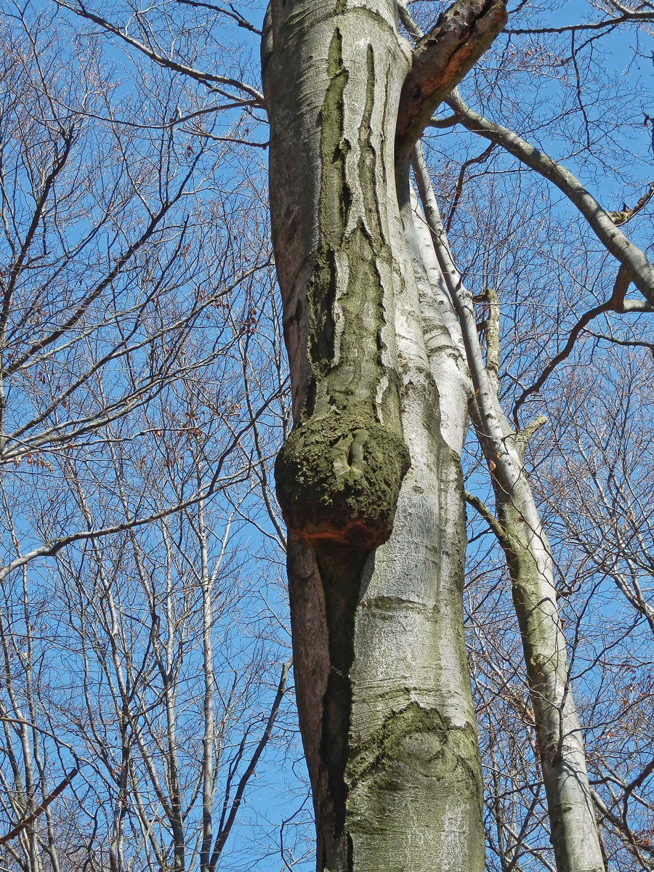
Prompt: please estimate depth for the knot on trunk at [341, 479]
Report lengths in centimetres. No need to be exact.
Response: 310 centimetres

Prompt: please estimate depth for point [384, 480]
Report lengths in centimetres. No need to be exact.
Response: 314 centimetres

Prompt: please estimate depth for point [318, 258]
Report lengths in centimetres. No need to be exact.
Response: 351 centimetres

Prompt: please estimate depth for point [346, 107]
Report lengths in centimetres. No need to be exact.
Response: 373 centimetres

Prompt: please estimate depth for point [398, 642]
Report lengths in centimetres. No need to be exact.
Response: 309 centimetres

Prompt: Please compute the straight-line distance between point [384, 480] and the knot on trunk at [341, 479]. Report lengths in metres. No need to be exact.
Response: 0.12 metres

